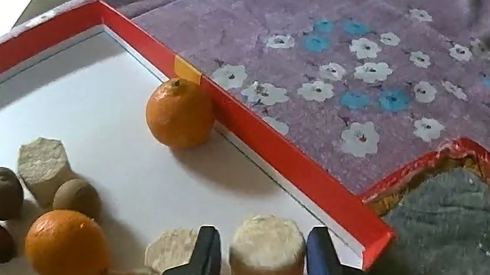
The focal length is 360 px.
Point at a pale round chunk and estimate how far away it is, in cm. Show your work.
Position in the image: (269, 248)
Edges: (229, 264), (303, 264)
Size in pixels = 303 − 229 = 74 px
True size ≈ 2.3 cm
Depth = focal length × true size / size in pixels = 360 × 2.3 / 74 = 11.2 cm
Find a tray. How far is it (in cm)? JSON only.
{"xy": [75, 78], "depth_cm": 22.1}
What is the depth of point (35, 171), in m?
0.15
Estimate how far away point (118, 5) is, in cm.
28.7
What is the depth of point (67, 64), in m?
0.23
